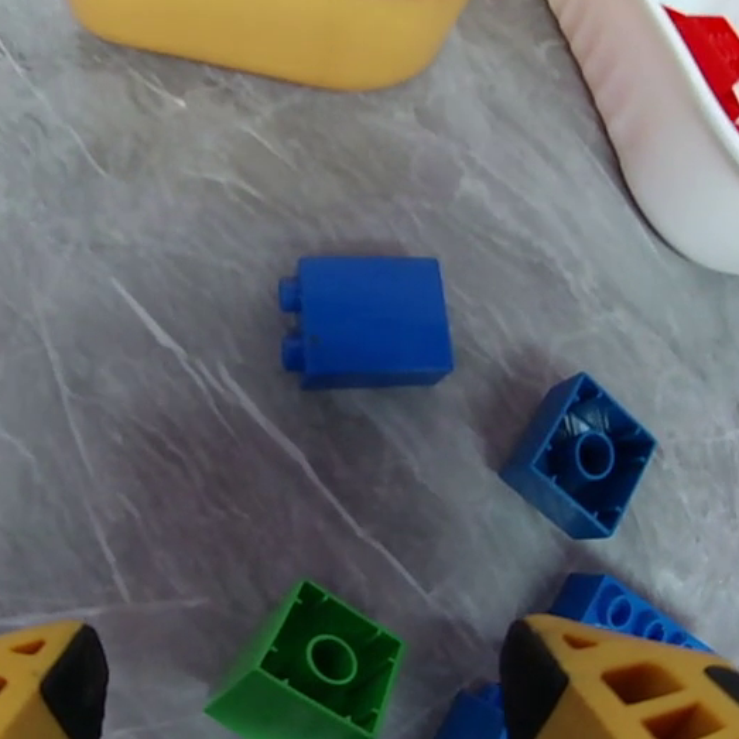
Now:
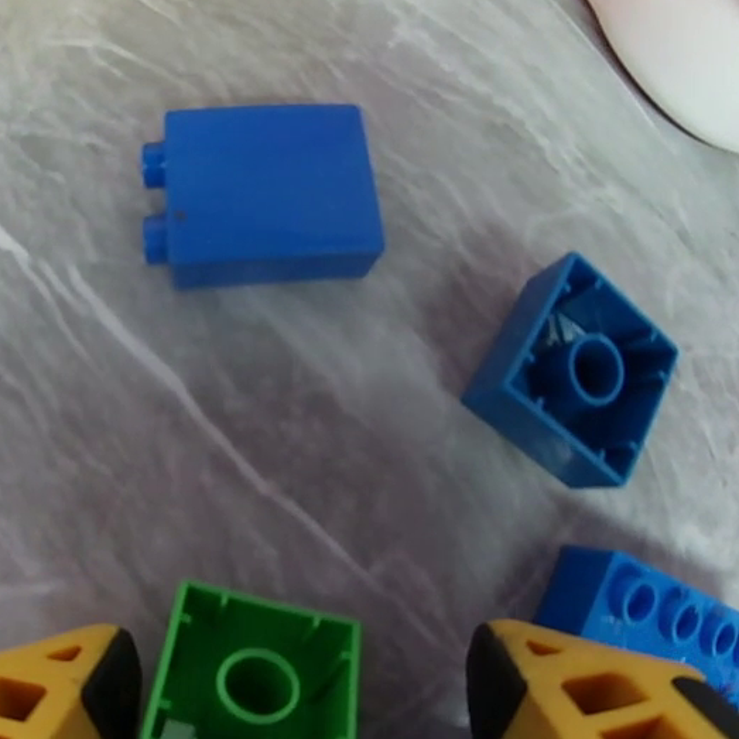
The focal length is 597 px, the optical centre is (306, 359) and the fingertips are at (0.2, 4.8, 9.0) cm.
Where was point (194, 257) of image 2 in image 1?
[323, 370]
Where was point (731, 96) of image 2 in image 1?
[719, 233]
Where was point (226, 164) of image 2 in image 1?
[346, 303]
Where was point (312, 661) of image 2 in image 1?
[370, 657]
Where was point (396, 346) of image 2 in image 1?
[455, 435]
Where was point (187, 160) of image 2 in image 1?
[319, 298]
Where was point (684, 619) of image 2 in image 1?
[653, 631]
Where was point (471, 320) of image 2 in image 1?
[508, 416]
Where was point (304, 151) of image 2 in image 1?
[400, 296]
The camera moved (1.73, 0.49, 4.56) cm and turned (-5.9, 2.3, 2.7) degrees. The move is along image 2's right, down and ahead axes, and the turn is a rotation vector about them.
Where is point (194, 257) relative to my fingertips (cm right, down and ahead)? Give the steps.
Same point in image 1: (323, 370)
Lens distortion: small
With the camera's turn undone = (323, 370) rotated by (5.9, -2.3, -2.7) degrees = (298, 308)
Shift in x = 298 - 194 = 104 px
Pixels from centre = 298 - 306 = -8 px
Depth = (focal length × move right - pixels from centre × move ahead) / shift = (597 × 1.73 - (-8) × 4.56) / 104 = (1032.81 - (-36.48)) / 104 = 1069.29 / 104 = 10.3 cm
Right of the camera = (x - centre x) × depth / focal length = (194 - 306) × 10.3 / 597 = -1.9 cm
Down from the camera = (y - centre y) × depth / focal length = (257 - 359) × 10.3 / 597 = -1.8 cm
Offset = (right, down, depth) - fingertips = (-1.9, -1.8, 10.3) - (0.2, 4.8, 9.0) = (-2.1, -6.6, 1.3) cm
Between the fingers? no
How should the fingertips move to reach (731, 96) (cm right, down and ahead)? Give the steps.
Same point in image 1: (719, 233)
Lens distortion: too large to triangulate
Depth by eye ≈ 11.3 cm
Right of the camera ≈ 11.4 cm
Down from the camera ≈ -7.0 cm
Offset = (right, down, depth) - fingertips = (11.4, -7.0, 11.3) - (0.2, 4.8, 9.0) = (11.2, -11.8, 2.3) cm
Between the fingers? no
